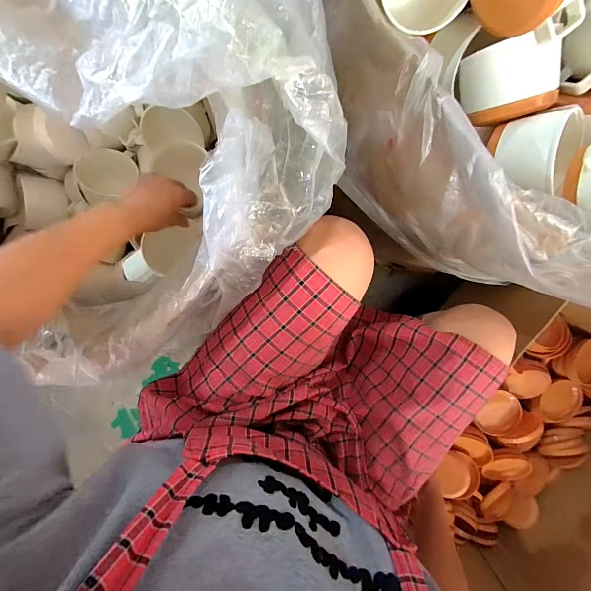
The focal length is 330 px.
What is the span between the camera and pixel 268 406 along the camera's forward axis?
0.404 meters

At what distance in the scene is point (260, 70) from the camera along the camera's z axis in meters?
0.255

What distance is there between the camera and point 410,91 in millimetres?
314

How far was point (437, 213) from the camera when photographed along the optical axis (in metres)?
0.389

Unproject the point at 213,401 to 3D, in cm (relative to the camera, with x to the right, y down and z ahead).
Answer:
(-10.6, 13.7, 41.7)

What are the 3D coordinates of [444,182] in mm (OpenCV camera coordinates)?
(155, -118, 343)

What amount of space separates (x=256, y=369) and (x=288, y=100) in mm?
286

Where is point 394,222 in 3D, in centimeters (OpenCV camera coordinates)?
(14.9, -11.0, 49.5)

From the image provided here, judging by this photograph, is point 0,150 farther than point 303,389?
Yes

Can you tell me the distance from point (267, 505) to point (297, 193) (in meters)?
0.276

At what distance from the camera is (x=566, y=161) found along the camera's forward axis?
1.348ft

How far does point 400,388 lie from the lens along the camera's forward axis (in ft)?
1.397

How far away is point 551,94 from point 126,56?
0.471 m

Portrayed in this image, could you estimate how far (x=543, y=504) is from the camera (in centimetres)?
76.9

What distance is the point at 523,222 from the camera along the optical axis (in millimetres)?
328

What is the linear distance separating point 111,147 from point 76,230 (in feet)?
1.216

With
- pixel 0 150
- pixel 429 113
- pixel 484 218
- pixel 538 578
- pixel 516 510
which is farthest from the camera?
pixel 516 510

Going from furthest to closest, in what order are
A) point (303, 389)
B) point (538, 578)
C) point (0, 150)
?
point (538, 578), point (0, 150), point (303, 389)

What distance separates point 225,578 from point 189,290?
255 mm

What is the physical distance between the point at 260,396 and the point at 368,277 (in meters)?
0.206

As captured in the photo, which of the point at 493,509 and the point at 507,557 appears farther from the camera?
the point at 493,509

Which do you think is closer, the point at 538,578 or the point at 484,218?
the point at 484,218

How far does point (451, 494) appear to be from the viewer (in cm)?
71.9
